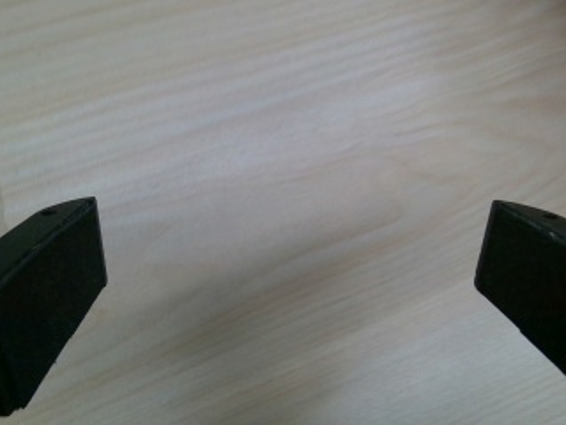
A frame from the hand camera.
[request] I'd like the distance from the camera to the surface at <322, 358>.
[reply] 13.7 cm.
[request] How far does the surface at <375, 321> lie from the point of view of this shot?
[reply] 14.1 cm.
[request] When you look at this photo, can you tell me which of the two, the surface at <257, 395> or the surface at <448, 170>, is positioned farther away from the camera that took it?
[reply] The surface at <448, 170>.
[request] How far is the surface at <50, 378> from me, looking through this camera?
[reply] 12.6 cm.
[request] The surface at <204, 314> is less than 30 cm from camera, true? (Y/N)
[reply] Y.
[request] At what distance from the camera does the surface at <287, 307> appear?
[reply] 13.9 cm.
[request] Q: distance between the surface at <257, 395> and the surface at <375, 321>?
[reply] 5.0 cm.
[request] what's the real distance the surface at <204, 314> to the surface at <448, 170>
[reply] 11.0 cm.
